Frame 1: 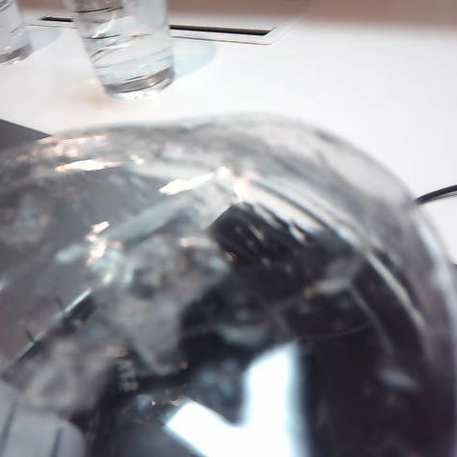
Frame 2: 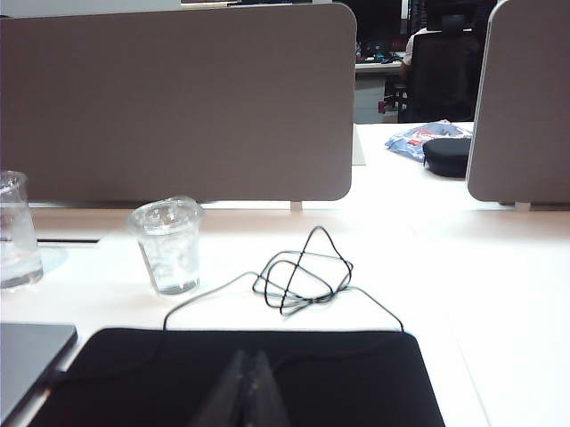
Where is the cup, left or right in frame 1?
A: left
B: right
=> A
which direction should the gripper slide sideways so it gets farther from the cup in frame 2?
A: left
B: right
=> B
